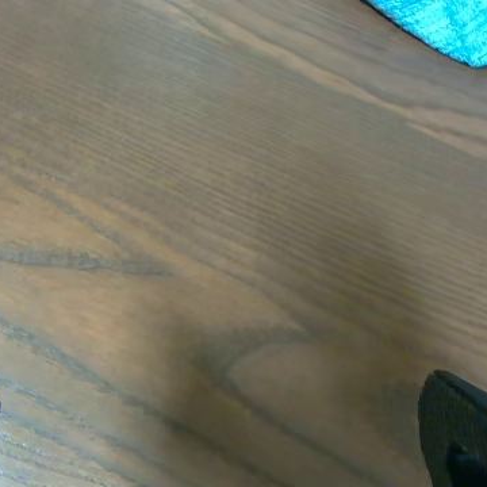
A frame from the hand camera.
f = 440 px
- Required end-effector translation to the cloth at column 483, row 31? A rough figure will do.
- right by 219 millimetres, then up by 80 millimetres, then forward by 313 millimetres
